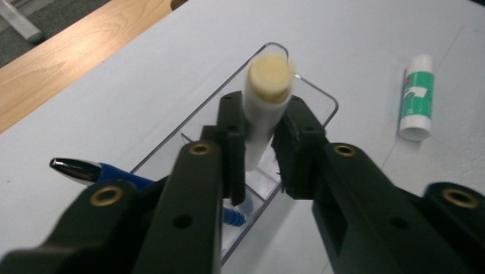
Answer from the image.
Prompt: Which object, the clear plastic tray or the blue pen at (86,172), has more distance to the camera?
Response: the clear plastic tray

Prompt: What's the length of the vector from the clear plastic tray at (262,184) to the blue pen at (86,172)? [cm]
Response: 15.1 cm

